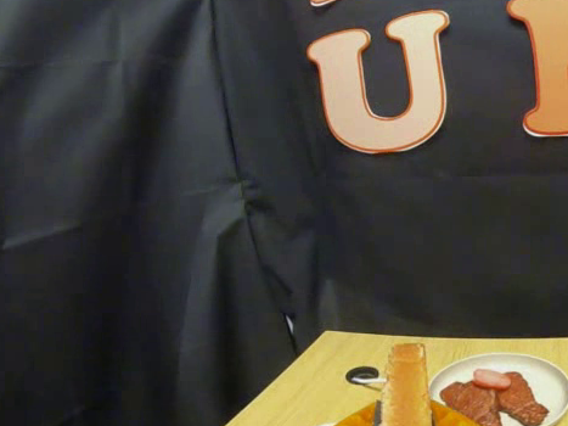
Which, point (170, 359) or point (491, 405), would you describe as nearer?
point (491, 405)

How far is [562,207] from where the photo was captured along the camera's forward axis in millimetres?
592

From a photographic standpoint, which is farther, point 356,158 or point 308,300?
point 308,300

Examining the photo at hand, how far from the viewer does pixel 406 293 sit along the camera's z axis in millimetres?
843

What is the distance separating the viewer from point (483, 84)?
2.101 feet

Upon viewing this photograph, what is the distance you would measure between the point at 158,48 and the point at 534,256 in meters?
0.984

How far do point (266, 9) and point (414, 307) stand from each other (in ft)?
3.075

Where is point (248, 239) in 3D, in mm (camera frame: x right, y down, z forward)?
(-89, 72, 984)

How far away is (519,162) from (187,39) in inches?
33.03

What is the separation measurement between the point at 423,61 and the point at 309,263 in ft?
1.998

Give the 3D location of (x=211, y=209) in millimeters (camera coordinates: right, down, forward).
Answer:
(-174, -10, 932)

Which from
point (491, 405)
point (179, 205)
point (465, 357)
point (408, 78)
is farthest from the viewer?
point (179, 205)

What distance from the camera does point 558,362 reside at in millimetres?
477

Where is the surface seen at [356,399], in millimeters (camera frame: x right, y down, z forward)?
(93, 319, 530)

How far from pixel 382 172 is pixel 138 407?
79.2 cm

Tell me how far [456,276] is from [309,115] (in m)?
0.533

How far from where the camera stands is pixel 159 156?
855 millimetres

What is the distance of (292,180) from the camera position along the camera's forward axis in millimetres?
965

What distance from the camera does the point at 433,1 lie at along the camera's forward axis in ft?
2.180

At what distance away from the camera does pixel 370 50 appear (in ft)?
2.540

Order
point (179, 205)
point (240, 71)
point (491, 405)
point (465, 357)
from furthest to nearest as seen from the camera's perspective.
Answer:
point (240, 71) → point (179, 205) → point (465, 357) → point (491, 405)

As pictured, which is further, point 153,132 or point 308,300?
point 308,300

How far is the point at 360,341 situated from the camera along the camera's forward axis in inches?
28.56
